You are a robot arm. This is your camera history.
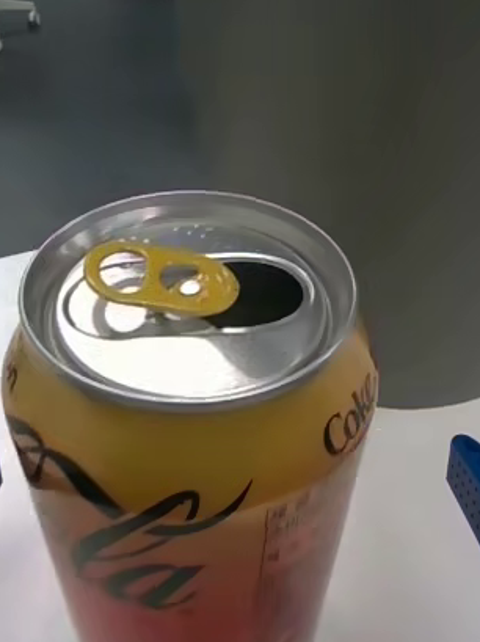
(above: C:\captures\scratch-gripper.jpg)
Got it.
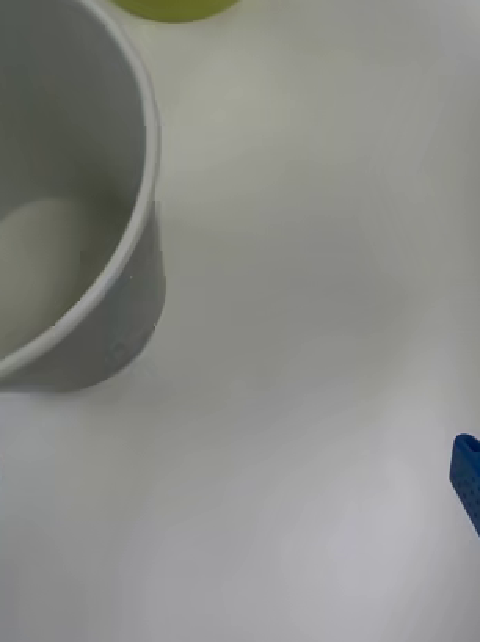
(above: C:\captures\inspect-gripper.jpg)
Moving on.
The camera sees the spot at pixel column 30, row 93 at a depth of 13.9 inches.
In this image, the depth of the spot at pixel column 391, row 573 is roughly 17.1 inches.
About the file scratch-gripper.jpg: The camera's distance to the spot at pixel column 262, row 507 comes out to 3.6 inches.
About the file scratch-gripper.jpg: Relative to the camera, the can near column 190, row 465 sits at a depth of 3.4 inches.
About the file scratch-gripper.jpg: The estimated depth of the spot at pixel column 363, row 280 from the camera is 8.1 inches.
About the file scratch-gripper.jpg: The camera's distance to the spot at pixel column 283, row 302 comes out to 4.0 inches.
